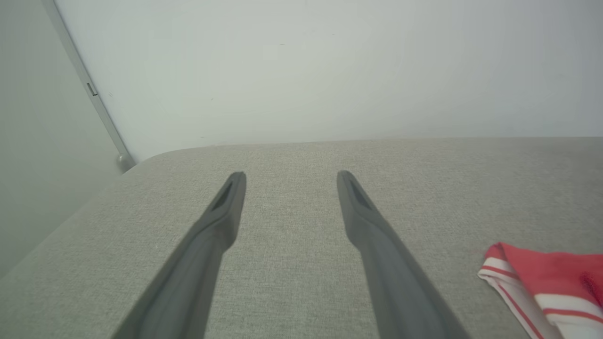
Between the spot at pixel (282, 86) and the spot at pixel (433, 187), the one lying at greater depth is the spot at pixel (282, 86).
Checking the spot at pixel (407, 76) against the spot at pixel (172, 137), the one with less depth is the spot at pixel (407, 76).
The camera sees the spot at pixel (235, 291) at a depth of 19.4 cm.
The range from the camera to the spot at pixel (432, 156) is 35.5 cm.
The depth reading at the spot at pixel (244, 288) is 19.6 cm.
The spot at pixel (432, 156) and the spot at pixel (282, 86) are 38.7 cm apart.
